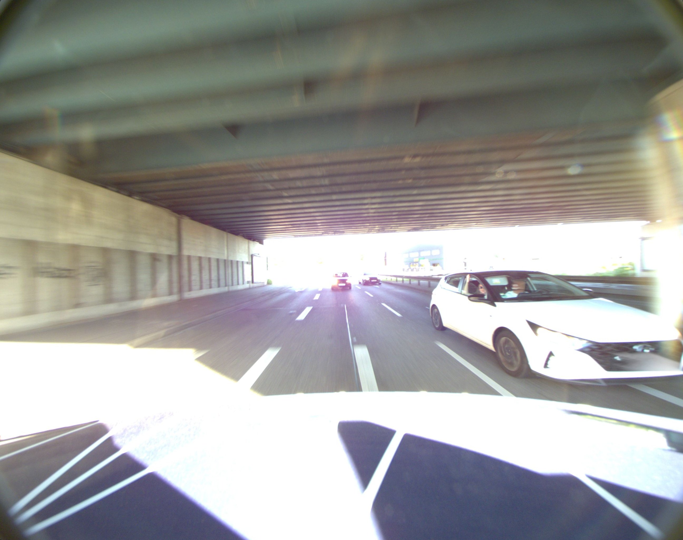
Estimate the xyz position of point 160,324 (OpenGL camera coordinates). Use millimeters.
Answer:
(-5915, -1679, -7768)

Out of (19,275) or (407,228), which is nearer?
(19,275)

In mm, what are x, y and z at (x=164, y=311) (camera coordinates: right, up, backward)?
(-7538, -1634, -10145)

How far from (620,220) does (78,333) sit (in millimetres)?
33785

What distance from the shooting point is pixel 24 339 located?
19.9 ft

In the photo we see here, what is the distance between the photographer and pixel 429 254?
214ft

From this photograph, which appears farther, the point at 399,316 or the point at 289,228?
the point at 289,228

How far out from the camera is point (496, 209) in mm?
14754

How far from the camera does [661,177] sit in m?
4.79

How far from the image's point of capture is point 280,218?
15.6 meters

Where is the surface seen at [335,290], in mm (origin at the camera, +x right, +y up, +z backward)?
(-607, -1439, -19444)

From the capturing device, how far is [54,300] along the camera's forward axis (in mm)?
7049

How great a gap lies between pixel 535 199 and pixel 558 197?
36.8 inches

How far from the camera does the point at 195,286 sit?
13.8m

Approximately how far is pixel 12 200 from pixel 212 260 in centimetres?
961

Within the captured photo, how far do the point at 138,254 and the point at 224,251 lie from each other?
7443 mm

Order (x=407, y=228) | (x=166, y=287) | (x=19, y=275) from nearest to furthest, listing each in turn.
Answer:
(x=19, y=275), (x=166, y=287), (x=407, y=228)

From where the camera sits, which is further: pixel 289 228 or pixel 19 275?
pixel 289 228

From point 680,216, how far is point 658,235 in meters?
0.47

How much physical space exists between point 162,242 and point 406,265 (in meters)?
69.1

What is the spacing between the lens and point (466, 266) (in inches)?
2505

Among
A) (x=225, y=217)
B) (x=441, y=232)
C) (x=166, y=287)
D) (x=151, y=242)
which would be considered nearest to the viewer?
(x=151, y=242)

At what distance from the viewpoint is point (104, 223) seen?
8606 mm
